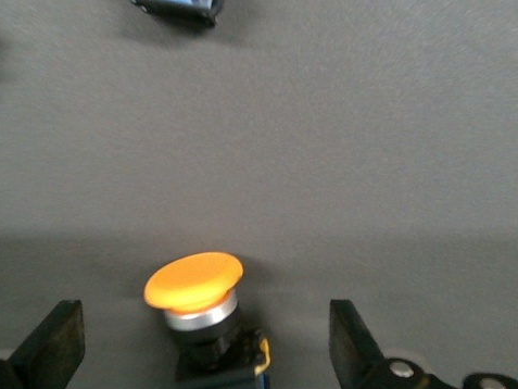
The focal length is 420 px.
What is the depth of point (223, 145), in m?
0.18
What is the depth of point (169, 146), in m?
0.18
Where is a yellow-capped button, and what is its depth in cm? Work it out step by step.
Position in the image: (190, 285)
Edge pixels: (146, 300), (242, 268)
Size in the image = √((242 − 146)² + (300 − 268)²) = 101 px
True size ≈ 4.1 cm
Depth = focal length × true size / size in the image = 420 × 4.1 / 101 = 17.0 cm
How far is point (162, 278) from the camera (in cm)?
17.6
